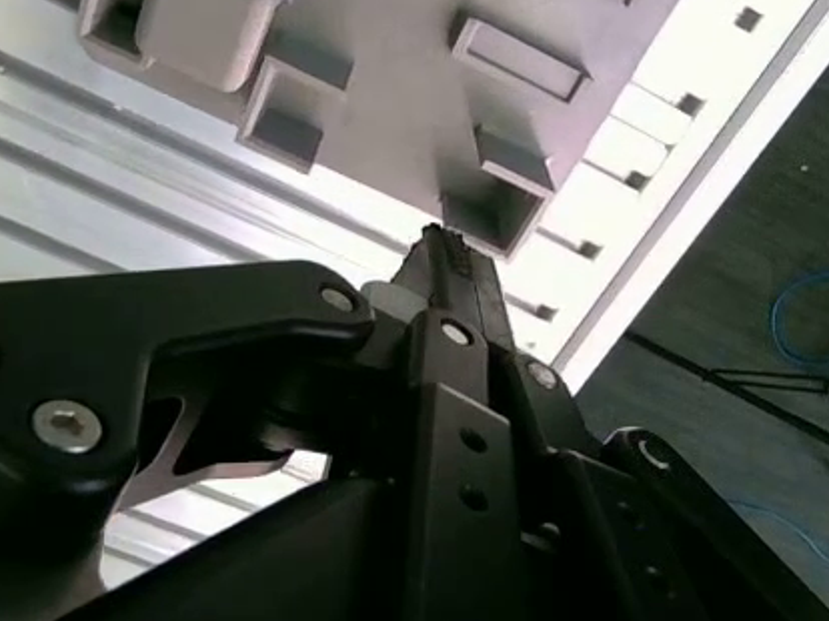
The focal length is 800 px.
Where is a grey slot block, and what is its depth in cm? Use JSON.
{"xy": [487, 49], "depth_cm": 32.0}
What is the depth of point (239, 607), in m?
0.069
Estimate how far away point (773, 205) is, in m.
1.255
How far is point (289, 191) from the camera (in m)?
0.374
